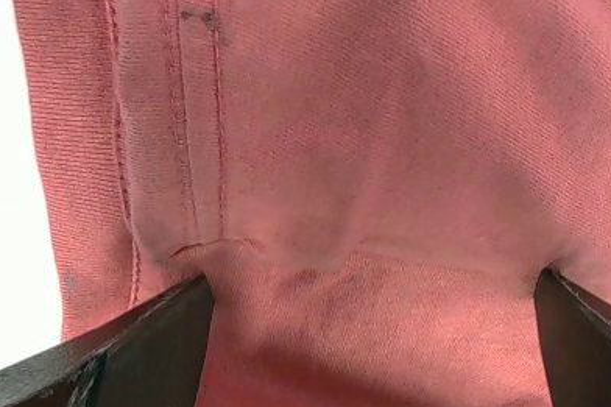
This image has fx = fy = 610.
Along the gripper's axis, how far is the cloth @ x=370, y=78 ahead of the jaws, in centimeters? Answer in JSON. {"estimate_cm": 1.5}
